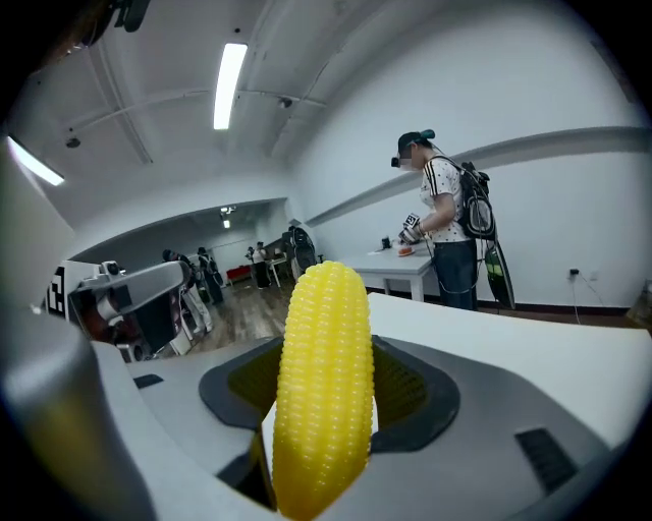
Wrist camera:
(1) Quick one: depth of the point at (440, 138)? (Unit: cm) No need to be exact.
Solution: About 100 cm.
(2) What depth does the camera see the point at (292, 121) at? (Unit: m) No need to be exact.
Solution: About 2.04 m.
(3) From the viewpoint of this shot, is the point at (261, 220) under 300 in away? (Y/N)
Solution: Y.
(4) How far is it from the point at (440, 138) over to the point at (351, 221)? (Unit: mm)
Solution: About 1604 mm.
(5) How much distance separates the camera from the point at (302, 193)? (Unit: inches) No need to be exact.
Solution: About 123 in.
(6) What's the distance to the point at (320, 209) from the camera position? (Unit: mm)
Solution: About 2801 mm.
